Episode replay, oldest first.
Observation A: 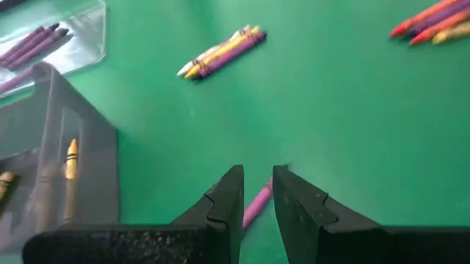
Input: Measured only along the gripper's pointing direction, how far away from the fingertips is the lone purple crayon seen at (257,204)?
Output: 2.0 in
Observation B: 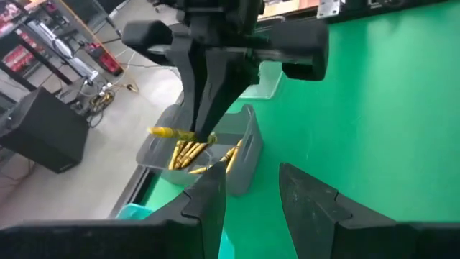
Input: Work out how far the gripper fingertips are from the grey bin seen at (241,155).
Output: 8.9 in
